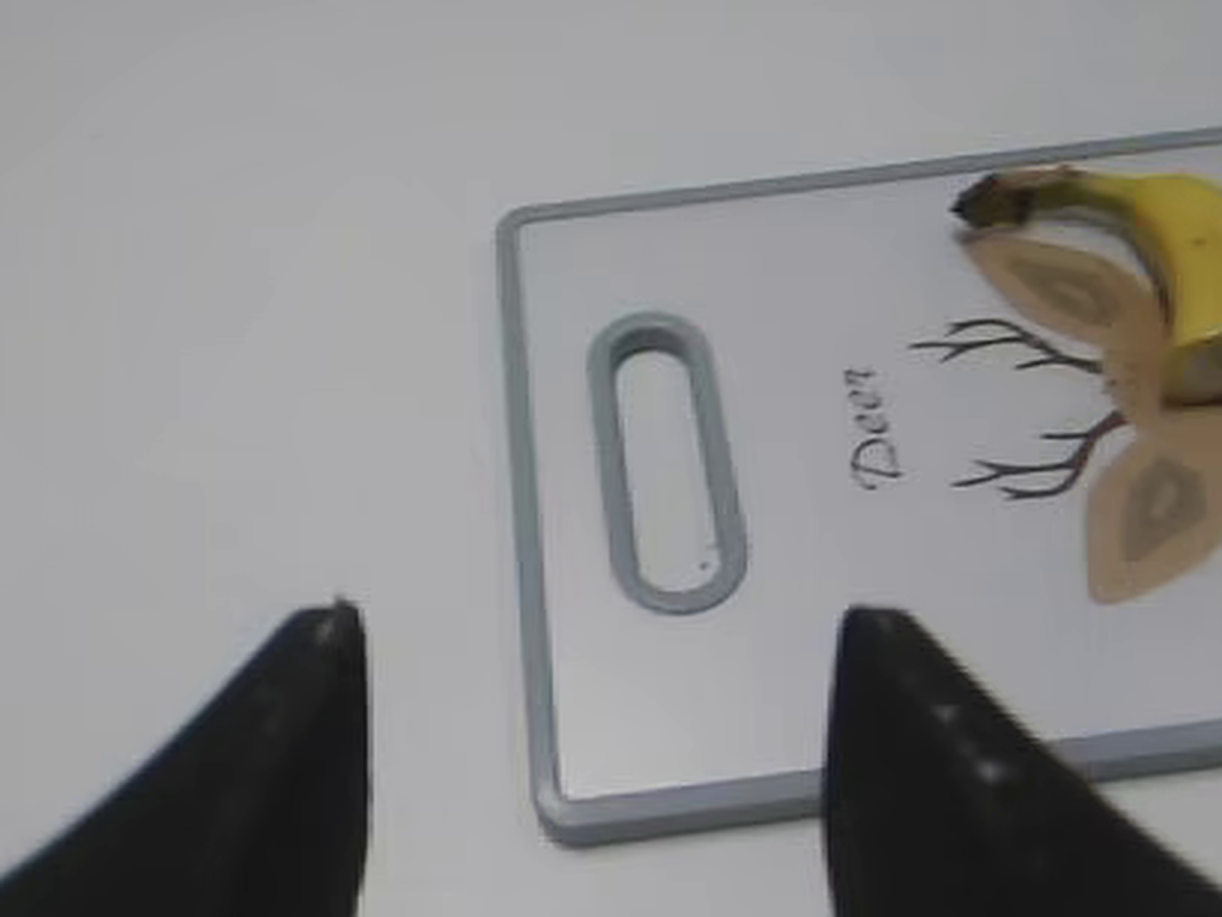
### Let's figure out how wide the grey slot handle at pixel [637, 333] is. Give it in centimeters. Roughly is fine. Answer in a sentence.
The grey slot handle at pixel [637, 333] is roughly 4 centimetres across.

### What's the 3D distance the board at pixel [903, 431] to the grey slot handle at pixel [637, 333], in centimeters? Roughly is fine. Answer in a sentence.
The segment joining the board at pixel [903, 431] and the grey slot handle at pixel [637, 333] has a length of 9 centimetres.

